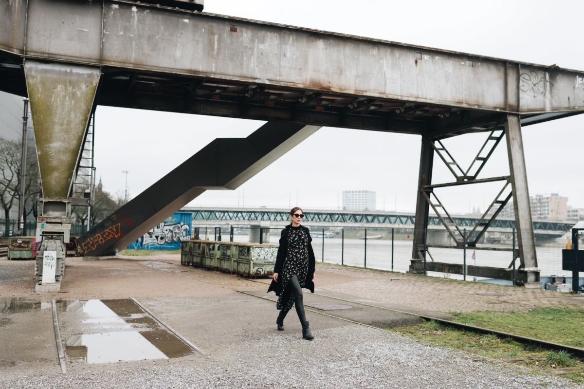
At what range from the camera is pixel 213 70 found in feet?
46.2

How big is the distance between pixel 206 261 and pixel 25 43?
11.3m

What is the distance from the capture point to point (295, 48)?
14859 mm

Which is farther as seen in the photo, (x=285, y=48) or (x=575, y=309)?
(x=285, y=48)

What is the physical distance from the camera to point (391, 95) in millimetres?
15922

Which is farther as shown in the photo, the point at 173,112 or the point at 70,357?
the point at 173,112

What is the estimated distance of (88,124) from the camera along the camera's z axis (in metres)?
13.5

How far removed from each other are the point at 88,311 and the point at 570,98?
17.3 meters

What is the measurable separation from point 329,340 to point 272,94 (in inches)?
422

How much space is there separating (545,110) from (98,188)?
169 feet

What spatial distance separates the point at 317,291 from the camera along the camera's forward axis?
13.8m

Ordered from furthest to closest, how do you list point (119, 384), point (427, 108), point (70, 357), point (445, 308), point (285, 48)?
1. point (427, 108)
2. point (285, 48)
3. point (445, 308)
4. point (70, 357)
5. point (119, 384)

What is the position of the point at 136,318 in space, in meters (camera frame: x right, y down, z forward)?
(-2.82, 2.25, 9.05)

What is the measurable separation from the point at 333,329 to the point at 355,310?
7.21 feet

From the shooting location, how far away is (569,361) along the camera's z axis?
20.6ft

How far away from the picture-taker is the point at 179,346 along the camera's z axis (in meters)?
6.89

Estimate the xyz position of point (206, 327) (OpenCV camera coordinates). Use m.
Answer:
(-1.42, 2.21, 8.25)

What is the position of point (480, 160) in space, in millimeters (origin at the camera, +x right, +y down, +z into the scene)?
(6971, -1259, 18406)

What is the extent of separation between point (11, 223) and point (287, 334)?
5116 centimetres

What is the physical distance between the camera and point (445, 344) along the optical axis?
7355mm

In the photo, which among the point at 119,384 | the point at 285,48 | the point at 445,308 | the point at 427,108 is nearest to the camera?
the point at 119,384

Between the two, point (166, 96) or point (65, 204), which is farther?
point (166, 96)

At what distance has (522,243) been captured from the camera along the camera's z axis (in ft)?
54.7
